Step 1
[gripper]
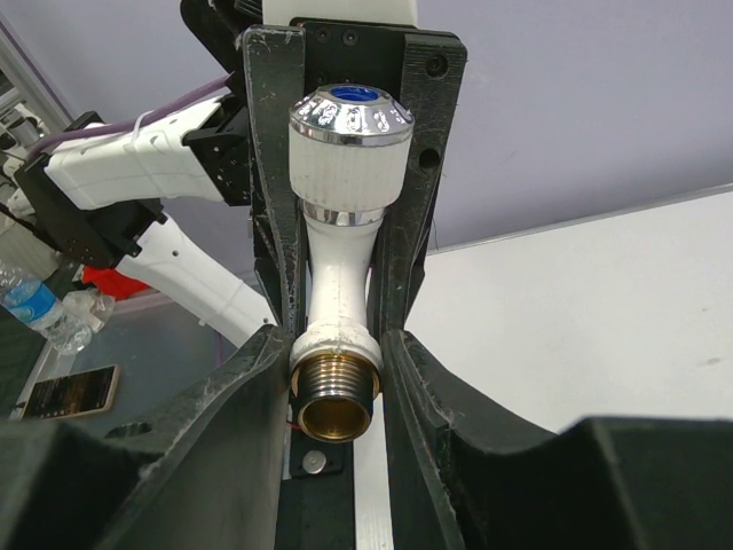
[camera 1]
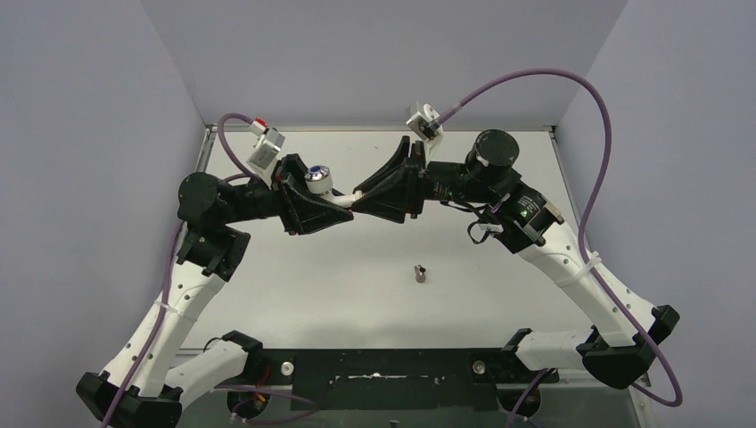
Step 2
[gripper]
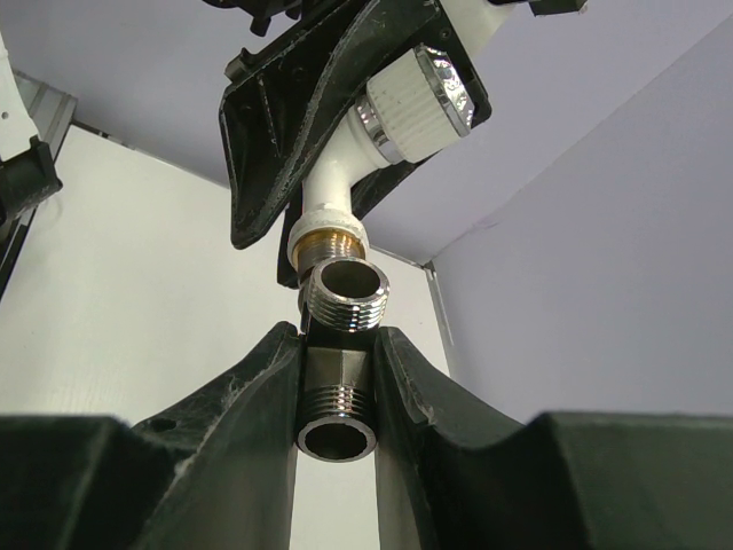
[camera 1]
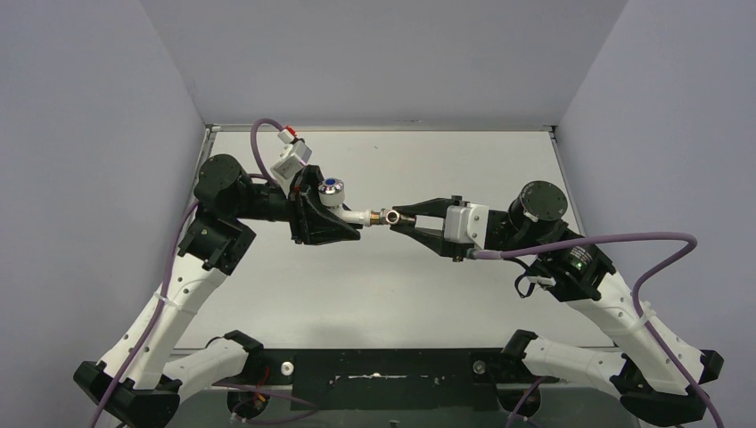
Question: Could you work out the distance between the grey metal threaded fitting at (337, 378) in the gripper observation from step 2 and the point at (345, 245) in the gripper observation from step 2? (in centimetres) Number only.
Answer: 4.9

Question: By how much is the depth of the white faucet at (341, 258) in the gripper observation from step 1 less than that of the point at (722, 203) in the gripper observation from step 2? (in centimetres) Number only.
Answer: 51.4

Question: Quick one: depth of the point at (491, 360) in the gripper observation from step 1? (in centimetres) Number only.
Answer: 65.6

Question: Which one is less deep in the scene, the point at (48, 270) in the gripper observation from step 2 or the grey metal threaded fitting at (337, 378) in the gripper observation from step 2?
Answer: grey metal threaded fitting at (337, 378) in the gripper observation from step 2

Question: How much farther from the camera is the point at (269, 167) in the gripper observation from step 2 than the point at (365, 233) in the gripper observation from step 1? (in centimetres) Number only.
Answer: 3.2

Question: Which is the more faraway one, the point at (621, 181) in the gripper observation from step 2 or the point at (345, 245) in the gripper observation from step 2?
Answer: point at (621, 181) in the gripper observation from step 2

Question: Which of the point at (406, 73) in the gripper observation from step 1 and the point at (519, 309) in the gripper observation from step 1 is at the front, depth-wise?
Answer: point at (406, 73) in the gripper observation from step 1

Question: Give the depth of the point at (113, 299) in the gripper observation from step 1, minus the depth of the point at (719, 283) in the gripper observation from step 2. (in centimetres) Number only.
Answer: 29.2

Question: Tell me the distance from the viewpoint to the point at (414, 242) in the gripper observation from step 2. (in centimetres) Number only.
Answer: 106.4

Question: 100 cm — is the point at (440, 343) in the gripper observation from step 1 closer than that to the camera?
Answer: yes

